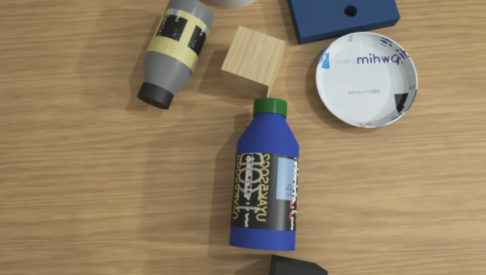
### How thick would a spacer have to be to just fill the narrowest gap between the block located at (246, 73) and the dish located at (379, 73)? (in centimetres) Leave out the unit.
3.4

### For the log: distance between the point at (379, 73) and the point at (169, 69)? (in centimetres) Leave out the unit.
19.9

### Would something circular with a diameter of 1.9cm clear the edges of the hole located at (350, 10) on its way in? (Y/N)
N

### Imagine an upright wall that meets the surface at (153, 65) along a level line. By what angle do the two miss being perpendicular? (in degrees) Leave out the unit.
29

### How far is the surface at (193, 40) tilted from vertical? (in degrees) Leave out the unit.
40

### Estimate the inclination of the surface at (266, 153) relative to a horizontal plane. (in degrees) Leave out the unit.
4

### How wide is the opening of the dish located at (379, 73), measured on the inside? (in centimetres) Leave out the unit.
9.2

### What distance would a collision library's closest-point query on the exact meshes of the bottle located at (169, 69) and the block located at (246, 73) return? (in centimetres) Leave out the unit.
2.9

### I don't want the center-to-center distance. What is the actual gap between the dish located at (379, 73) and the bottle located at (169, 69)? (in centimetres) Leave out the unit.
10.7

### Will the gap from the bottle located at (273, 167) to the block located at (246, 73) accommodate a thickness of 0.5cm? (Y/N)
Y

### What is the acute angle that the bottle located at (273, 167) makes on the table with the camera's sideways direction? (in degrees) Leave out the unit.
86

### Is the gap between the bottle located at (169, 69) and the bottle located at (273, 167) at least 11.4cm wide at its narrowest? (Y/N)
N

